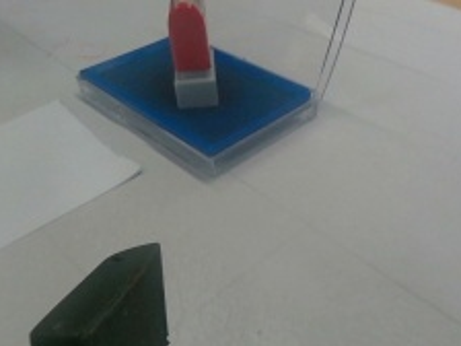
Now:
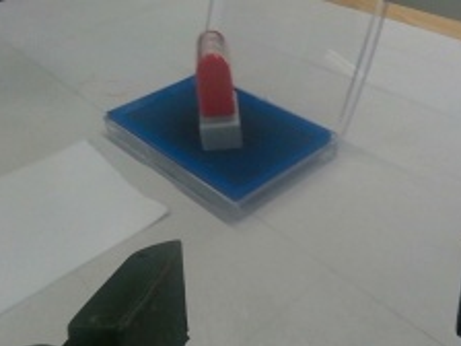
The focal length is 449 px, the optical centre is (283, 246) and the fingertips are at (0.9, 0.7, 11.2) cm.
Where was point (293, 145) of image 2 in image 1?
[271, 103]
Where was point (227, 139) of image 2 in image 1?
[203, 96]
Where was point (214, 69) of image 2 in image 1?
[187, 19]
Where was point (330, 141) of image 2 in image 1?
[309, 99]
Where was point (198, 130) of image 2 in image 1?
[173, 88]
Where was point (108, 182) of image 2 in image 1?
[79, 141]
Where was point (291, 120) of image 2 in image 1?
[269, 79]
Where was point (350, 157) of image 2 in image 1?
[331, 117]
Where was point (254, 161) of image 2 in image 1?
[230, 119]
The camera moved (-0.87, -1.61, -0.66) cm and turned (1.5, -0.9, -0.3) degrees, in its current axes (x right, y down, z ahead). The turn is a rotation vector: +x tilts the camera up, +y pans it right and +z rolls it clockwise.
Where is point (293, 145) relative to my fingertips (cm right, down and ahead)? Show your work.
In image 1: (271, 103)
Lens distortion: small
Corrected for the turn = (271, 103) rotated by (-1.5, 0.9, 0.3) degrees = (279, 116)
Shift in y = 116 − 145 = -29 px
Pixels from centre = 116 − 246 = -130 px
Depth = (focal length × move down − pixels from centre × move ahead) ÷ shift = (449 × (-1.61) − (-130) × (-0.66)) ÷ (-29) = (-722.89 − 85.8) ÷ (-29) = -808.69 ÷ (-29) = 27.9 cm
Right of the camera = (x − centre x) × depth ÷ focal length = (293 − 283) × 27.9 ÷ 449 = 0.6 cm
Down from the camera = (y − centre y) × depth ÷ focal length = (145 − 246) × 27.9 ÷ 449 = -6.3 cm
Offset = (right, down, depth) − fingertips = (0.6, -6.3, 27.9) − (0.9, 0.7, 11.2) = (-0.3, -7.0, 16.7) cm
Between the fingers? no
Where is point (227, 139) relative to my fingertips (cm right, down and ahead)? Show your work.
In image 1: (203, 96)
Lens distortion: small
Corrected for the turn = (203, 96) rotated by (-1.5, 0.9, 0.3) degrees = (212, 109)
Shift in y = 109 − 139 = -30 px
Pixels from centre = 109 − 246 = -137 px
Depth = (focal length × move down − pixels from centre × move ahead) ÷ shift = (449 × (-1.61) − (-137) × (-0.66)) ÷ (-30) = (-722.89 − 90.42) ÷ (-30) = -813.31 ÷ (-30) = 27.1 cm
Right of the camera = (x − centre x) × depth ÷ focal length = (227 − 283) × 27.1 ÷ 449 = -3.4 cm
Down from the camera = (y − centre y) × depth ÷ focal length = (139 − 246) × 27.1 ÷ 449 = -6.5 cm
Offset = (right, down, depth) − fingertips = (-3.4, -6.5, 27.1) − (0.9, 0.7, 11.2) = (-4.3, -7.2, 15.9) cm
Between the fingers? no
